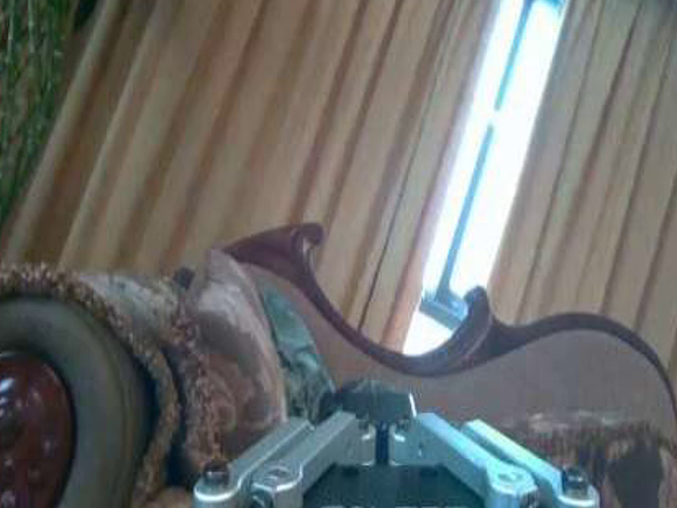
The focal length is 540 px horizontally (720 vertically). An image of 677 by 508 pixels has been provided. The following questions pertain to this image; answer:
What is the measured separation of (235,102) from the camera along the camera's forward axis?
7.468 ft

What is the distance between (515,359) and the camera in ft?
5.887

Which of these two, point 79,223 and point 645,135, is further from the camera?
point 645,135

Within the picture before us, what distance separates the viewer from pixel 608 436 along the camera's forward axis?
1.544 m

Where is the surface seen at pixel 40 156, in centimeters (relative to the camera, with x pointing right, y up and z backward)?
(-115.2, 28.5, -207.8)

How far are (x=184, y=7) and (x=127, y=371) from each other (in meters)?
1.797

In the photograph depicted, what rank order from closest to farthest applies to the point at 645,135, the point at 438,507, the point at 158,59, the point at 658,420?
the point at 438,507, the point at 658,420, the point at 158,59, the point at 645,135

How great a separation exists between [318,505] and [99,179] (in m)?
2.144

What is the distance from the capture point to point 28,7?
60.02 inches

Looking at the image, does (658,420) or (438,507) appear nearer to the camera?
(438,507)

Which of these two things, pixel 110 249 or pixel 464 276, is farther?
pixel 464 276

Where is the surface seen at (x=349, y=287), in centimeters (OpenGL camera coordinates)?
(5.2, -10.4, -226.4)

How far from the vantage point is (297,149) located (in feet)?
7.519

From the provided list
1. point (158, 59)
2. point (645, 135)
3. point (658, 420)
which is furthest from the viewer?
point (645, 135)

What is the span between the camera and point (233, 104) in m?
2.275

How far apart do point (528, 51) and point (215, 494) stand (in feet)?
9.134

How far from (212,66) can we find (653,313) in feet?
7.425

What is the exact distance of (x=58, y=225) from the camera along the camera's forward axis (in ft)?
6.683

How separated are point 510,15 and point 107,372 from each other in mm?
2412

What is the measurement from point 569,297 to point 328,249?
1152 mm

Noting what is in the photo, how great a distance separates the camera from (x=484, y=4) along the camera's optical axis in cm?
242.3

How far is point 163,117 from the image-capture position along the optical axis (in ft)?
7.319

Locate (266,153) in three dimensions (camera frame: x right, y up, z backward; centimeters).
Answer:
(-30.3, 32.4, -227.4)
